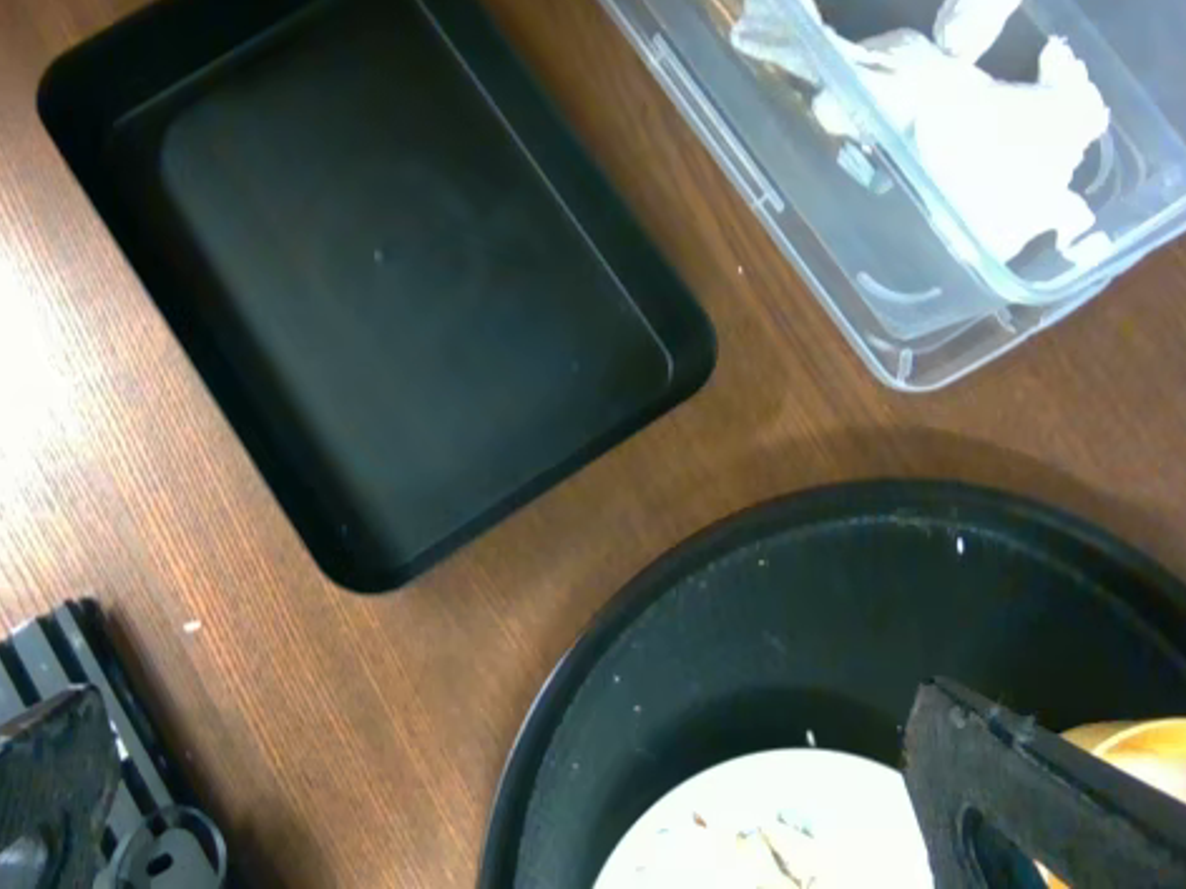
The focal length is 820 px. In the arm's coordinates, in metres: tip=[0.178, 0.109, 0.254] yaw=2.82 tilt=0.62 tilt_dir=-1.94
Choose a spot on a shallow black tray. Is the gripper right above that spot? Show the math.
Shallow black tray: pixel (440, 325)
Where the gripper would land: (494, 613)
Gap right in the image ≈ -0.026 m
Gap up in the image ≈ 0.129 m
Image right, in the arm's axes = (cos(yaw), sin(yaw)) = (cos(2.82), sin(2.82)) = (-0.949, 0.316)
Image up, in the arm's axes = (-sin(yaw), cos(yaw)) = (-0.316, -0.949)
Move = gap right · image right + gap up · image up = -0.026 · (-0.949, 0.316) + 0.129 · (-0.316, -0.949) = (-0.016, -0.131) m
Goal = tip + move = (0.178, 0.109) + (-0.016, -0.131) = (0.162, -0.022) m
Distance to move = √((-0.016)² + (-0.131)²) = 0.132 m
Lined up (within 0.02 m)? 0.132 ≥ 0.02, so no
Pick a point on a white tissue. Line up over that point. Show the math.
White tissue: pixel (998, 134)
Where the gripper would land: (494, 613)
Gap right in the image ≈ 0.218 m
Gap up in the image ≈ 0.210 m
Image right, in the arm's axes = (cos(yaw), sin(yaw)) = (cos(2.82), sin(2.82)) = (-0.949, 0.316)
Image up, in the arm's axes = (-sin(yaw), cos(yaw)) = (-0.316, -0.949)
Move = gap right · image right + gap up · image up = 0.218 · (-0.949, 0.316) + 0.210 · (-0.316, -0.949) = (-0.273, -0.130) m
Goal = tip + move = (0.178, 0.109) + (-0.273, -0.130) = (-0.095, -0.021) m
Distance to move = √((-0.273)² + (-0.130)²) = 0.302 m
Lined up to begin with (within 0.02 m)? 0.302 ≥ 0.02, so no
